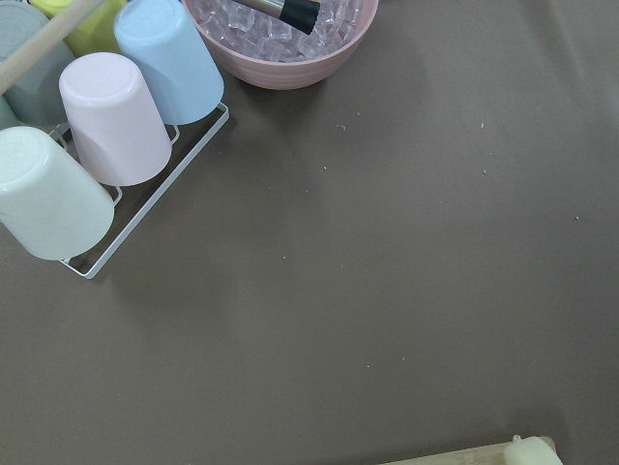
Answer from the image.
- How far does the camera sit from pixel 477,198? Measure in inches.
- I'd say 19.5in.
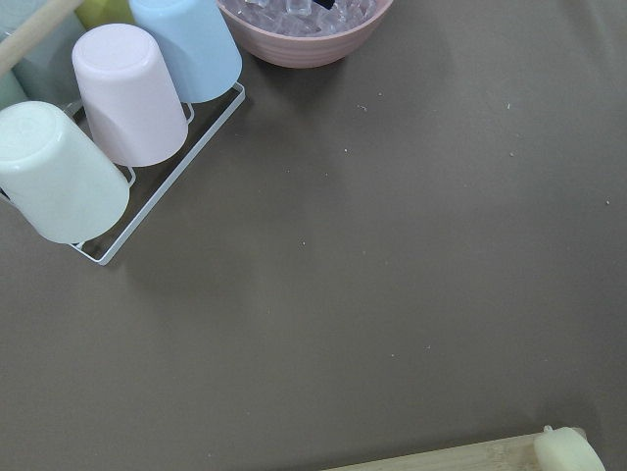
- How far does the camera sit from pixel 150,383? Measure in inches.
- I'd say 15.7in.
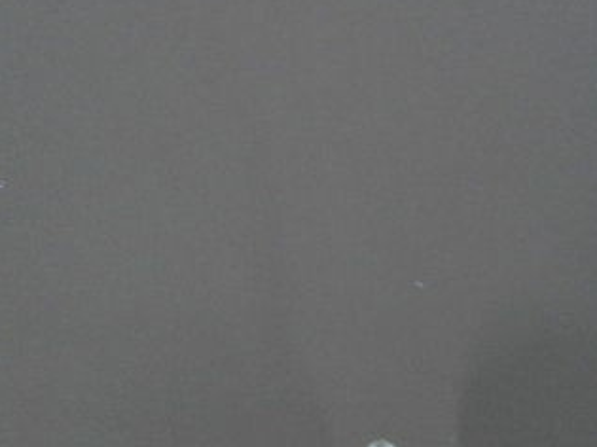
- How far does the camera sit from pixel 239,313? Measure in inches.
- I'd say 9.1in.
